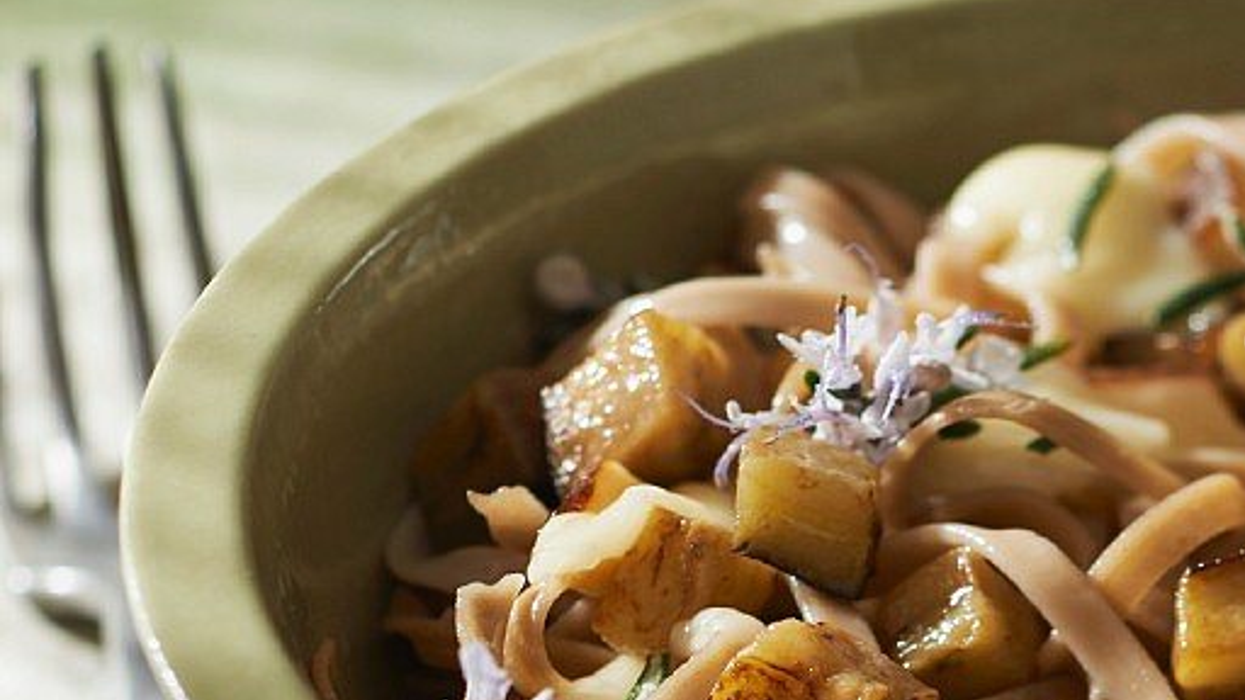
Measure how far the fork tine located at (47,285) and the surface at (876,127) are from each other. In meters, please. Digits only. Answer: 0.113
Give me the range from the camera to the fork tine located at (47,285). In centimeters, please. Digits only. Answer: 59.2
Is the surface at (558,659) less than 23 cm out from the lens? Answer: Nope.
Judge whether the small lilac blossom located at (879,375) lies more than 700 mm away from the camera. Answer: Nope.
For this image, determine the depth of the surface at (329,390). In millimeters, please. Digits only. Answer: 490
